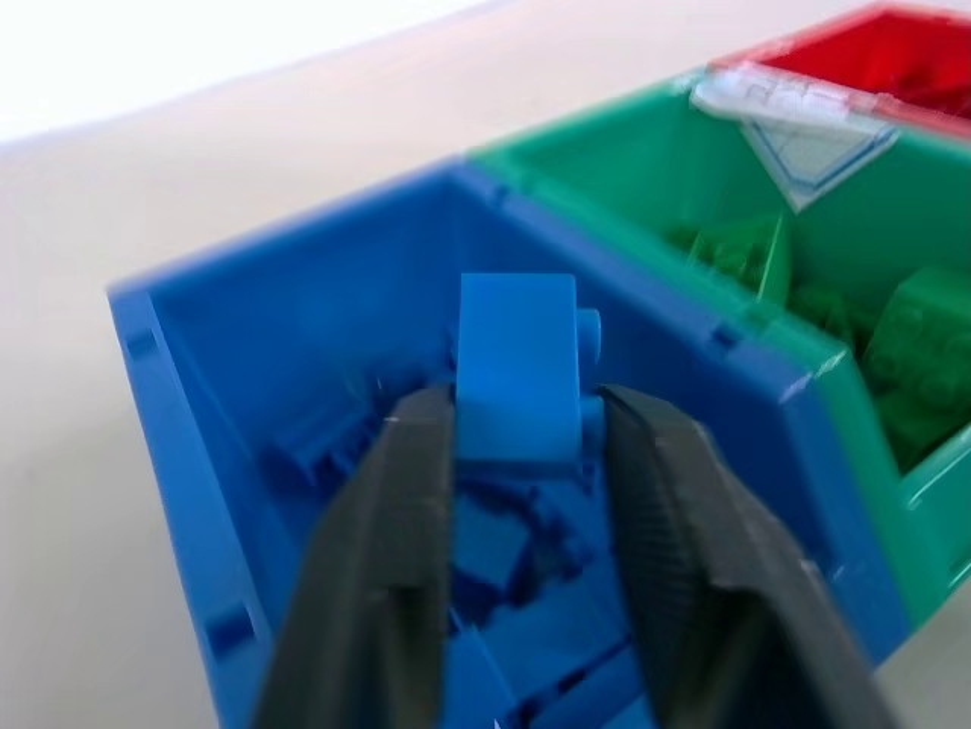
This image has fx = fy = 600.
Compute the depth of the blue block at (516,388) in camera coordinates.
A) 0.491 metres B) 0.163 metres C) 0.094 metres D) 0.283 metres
C) 0.094 metres
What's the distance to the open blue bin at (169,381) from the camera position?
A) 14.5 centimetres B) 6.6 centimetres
A) 14.5 centimetres
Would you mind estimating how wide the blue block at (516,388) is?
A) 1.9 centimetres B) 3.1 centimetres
A) 1.9 centimetres
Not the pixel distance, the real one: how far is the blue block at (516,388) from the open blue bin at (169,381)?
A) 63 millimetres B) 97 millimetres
B) 97 millimetres
